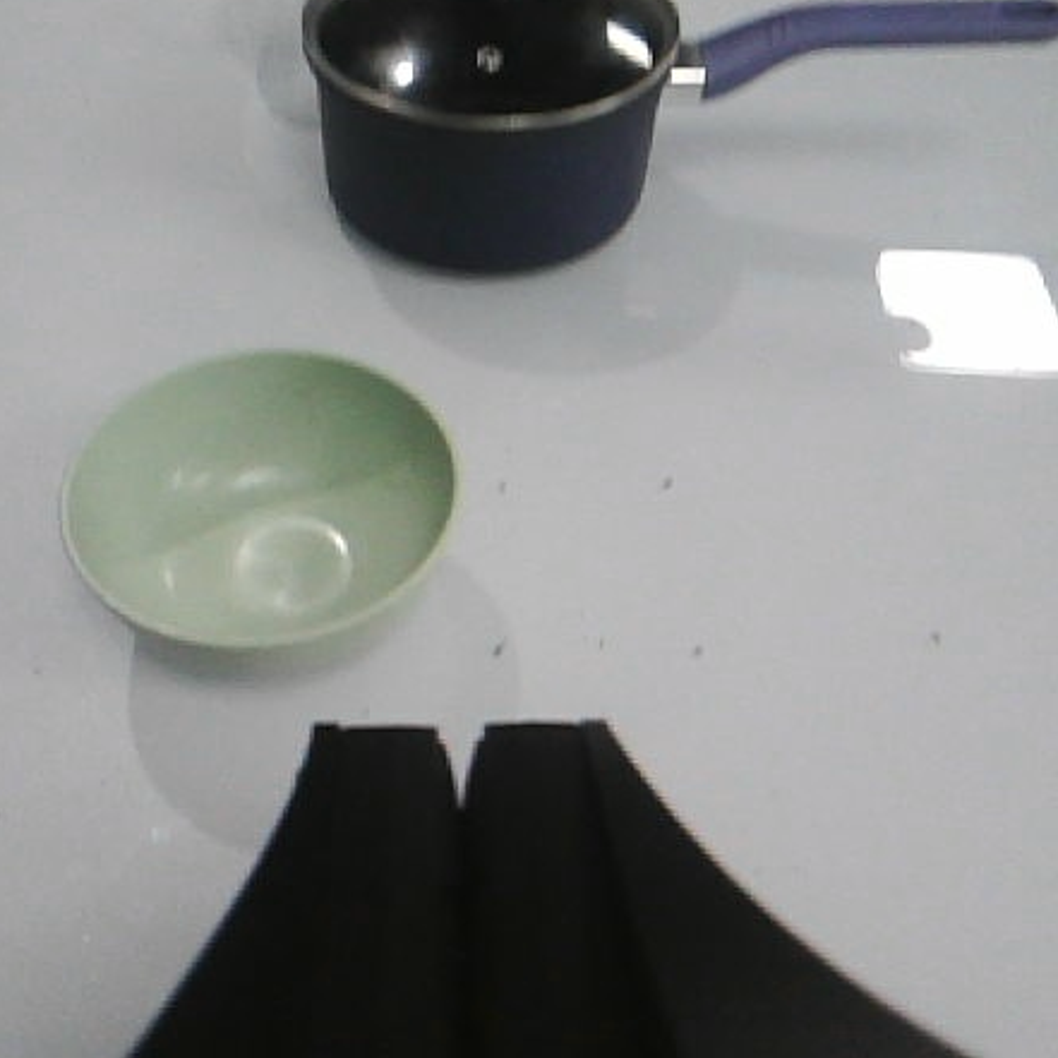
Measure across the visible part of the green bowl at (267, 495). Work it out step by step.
Actual span ≈ 13.5 cm
Edges: (63, 500), (452, 500)
Span in pixels = 452 - 63 = 389 px
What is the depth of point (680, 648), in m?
0.430
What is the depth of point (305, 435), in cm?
47.1
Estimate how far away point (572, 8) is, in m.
0.537
